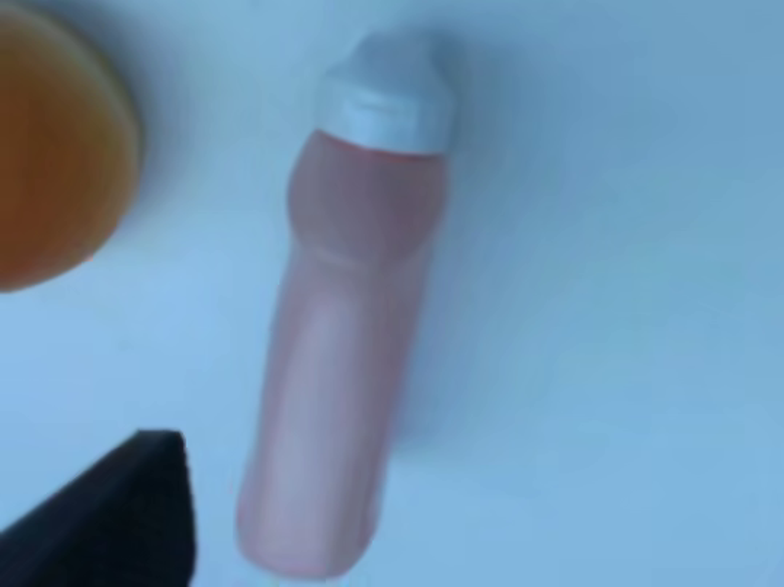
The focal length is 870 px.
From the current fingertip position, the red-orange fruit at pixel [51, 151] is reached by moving 8 cm left, 3 cm up and 6 cm forward.
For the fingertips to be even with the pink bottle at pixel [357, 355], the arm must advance 5 cm.
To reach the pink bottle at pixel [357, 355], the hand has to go left.
